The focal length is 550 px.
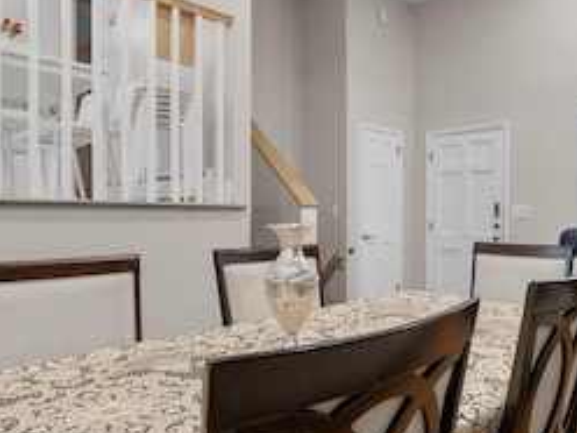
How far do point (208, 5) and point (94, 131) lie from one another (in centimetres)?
119

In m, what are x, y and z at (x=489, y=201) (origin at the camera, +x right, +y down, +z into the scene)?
(2.00, -0.15, 5.09)

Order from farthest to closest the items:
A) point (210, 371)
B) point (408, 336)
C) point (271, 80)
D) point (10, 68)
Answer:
point (271, 80) > point (10, 68) > point (408, 336) > point (210, 371)

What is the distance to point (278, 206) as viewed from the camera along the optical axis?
205 inches

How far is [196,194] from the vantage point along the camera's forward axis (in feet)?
9.45

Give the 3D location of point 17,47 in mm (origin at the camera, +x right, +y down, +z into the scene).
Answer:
(-1114, -723, 2620)

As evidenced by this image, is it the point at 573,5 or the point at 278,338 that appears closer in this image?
the point at 278,338

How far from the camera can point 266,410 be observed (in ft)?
1.86

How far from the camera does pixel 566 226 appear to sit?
14.8 feet

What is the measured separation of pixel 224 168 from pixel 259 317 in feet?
3.88

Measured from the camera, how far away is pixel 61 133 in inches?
98.2

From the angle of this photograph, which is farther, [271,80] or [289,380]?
[271,80]

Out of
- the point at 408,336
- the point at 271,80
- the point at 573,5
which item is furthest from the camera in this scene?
the point at 271,80

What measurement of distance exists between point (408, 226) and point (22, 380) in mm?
4869

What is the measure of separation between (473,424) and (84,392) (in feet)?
2.59

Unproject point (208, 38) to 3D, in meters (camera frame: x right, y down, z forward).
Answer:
(-0.39, -0.97, 3.13)

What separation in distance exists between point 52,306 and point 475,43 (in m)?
4.79

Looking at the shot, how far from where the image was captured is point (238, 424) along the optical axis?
0.55 m

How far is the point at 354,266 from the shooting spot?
208 inches

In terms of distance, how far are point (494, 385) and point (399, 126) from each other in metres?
4.79

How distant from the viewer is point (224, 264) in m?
2.11

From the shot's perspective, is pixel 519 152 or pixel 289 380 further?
pixel 519 152

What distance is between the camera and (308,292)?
1343mm
